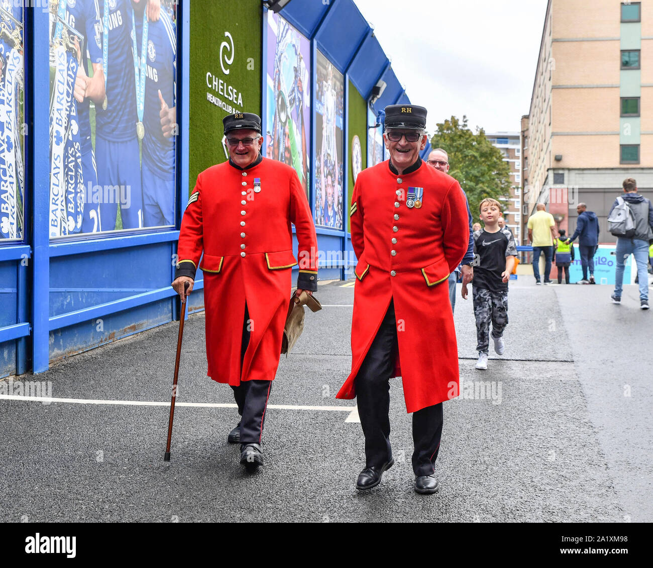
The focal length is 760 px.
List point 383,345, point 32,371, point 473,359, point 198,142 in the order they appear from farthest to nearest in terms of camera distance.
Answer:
1. point 198,142
2. point 473,359
3. point 32,371
4. point 383,345

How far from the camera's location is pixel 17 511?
3330 mm

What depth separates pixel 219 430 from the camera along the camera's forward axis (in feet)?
15.9

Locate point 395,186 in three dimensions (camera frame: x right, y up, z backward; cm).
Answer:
(34, 49, -380)

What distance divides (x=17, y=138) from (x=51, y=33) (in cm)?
113

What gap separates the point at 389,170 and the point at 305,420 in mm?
2005

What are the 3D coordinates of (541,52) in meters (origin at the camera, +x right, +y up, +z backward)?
(16.22, 17.44, -57.22)

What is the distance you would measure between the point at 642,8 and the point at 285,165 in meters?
45.6

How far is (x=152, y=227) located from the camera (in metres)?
9.10

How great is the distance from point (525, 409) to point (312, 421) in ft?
5.11

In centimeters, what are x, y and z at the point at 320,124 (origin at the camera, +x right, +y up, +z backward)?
(-14, 354, -1691)

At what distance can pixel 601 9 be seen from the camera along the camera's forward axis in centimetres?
4384

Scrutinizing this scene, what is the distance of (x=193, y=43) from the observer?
10133 millimetres

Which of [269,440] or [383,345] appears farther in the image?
[269,440]

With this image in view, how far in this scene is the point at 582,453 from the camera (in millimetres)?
4336

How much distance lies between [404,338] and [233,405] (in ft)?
7.02

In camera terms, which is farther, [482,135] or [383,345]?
[482,135]

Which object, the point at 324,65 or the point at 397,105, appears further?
the point at 324,65

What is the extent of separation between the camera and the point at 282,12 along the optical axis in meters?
13.8

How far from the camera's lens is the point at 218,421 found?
5.04m

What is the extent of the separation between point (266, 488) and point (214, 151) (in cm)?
793

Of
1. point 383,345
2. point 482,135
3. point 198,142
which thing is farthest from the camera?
point 482,135
